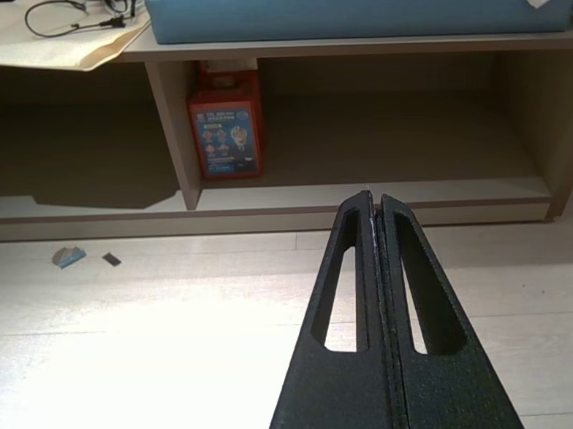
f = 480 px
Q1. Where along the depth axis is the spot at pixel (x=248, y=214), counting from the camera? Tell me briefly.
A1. About 42.3in.

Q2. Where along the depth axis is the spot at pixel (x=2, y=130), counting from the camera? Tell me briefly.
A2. About 54.0in.

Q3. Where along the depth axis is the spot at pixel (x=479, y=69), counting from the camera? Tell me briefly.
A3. About 52.1in.

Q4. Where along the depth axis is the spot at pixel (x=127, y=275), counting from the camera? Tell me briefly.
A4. About 41.2in.

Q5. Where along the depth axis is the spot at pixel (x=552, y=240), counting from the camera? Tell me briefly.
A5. About 39.9in.

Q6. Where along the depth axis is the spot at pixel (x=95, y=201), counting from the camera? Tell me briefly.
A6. About 44.5in.

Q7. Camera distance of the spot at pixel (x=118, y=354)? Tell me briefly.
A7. Maybe 35.4in.

